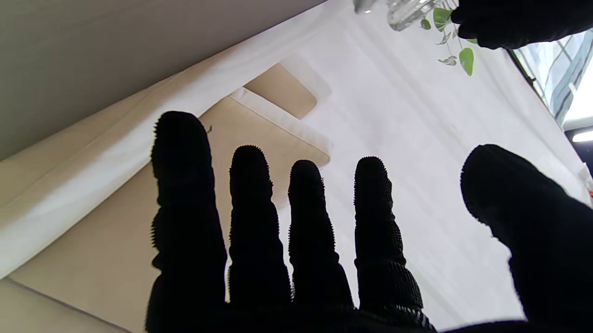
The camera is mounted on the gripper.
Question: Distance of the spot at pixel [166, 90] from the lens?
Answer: 0.41 metres

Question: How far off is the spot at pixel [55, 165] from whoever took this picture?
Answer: 0.35 metres

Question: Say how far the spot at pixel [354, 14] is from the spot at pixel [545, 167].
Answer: 0.72 metres

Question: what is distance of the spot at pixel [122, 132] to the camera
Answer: 0.38 metres

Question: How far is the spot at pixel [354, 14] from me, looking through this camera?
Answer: 0.59 metres

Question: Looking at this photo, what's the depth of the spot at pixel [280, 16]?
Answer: 0.48 metres

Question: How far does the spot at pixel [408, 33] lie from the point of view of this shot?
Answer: 0.66 metres

